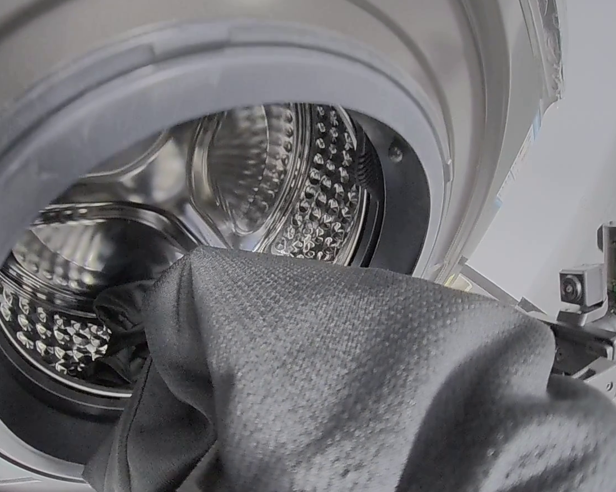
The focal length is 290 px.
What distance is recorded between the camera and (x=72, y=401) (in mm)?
160

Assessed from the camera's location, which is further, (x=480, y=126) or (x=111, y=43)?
(x=480, y=126)

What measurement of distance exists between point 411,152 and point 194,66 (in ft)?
0.39

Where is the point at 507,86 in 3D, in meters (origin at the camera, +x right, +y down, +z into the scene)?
(0.138, -0.108, 0.159)

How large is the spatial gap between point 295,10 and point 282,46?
1.4 centimetres

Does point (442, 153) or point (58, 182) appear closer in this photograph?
point (58, 182)

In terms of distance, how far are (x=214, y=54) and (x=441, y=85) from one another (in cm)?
12.2

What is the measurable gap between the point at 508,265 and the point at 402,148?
2550mm

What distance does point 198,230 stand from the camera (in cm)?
42.1

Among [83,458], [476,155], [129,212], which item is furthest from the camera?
[129,212]

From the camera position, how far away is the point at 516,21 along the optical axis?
121 millimetres

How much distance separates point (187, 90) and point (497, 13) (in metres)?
0.16

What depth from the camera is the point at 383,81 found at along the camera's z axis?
0.324ft

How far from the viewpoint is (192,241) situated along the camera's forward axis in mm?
424

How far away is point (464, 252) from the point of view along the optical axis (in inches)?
11.87

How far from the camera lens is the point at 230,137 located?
1.269 ft

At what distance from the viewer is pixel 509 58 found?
14.0 cm

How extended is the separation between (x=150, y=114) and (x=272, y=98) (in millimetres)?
35

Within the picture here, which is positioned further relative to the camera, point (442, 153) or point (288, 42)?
point (442, 153)

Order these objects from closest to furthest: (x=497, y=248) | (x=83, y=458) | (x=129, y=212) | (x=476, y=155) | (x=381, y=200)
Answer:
(x=83, y=458), (x=476, y=155), (x=381, y=200), (x=129, y=212), (x=497, y=248)

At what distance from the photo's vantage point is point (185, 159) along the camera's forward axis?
0.34m

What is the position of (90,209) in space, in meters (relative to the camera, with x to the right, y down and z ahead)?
(-0.275, -0.046, 0.308)

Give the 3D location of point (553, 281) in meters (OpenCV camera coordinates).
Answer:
(2.064, 0.304, 1.999)
